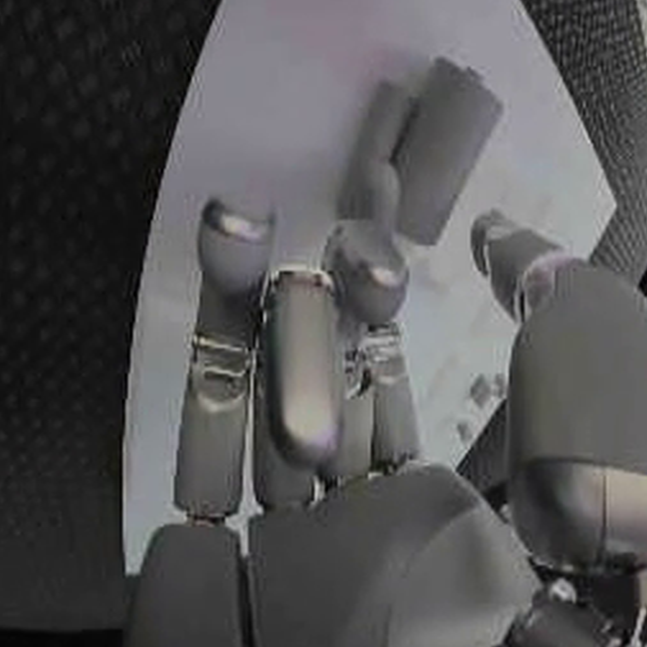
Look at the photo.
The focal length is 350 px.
Of the spot at (632,254) and the spot at (269,157), the lower depth value goes to the spot at (269,157).
From the viewpoint of this photo, the grey block at (443,152) is 12.1 cm away.
Between the spot at (149,24) and the spot at (410,228), the one more in the foreground is the spot at (149,24).
Of the spot at (223,29) and the spot at (418,187), the camera is farther from the spot at (418,187).
The vector from the grey block at (443,152) to the spot at (410,228) has a length of 3.0 cm.
The spot at (129,177) appears at a camera distance of 11.5 cm.
Taking depth into account, the spot at (269,157) and the spot at (418,187) are 5.9 cm apart.
From the spot at (149,24) to the spot at (223,29) it is 2.5 cm.
